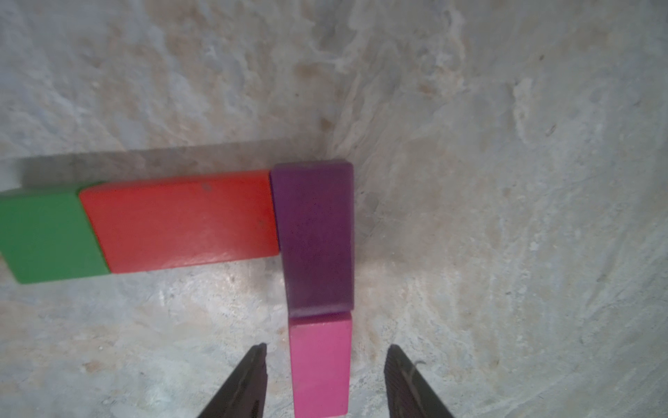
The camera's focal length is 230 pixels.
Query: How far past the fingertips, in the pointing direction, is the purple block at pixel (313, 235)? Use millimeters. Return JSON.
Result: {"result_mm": 15}
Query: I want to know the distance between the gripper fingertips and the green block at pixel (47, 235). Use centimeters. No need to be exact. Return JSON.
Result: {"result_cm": 11}
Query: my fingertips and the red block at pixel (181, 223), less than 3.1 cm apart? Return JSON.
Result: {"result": false}
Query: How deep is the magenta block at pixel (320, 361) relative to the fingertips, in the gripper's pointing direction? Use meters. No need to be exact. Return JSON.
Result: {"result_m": 0.01}
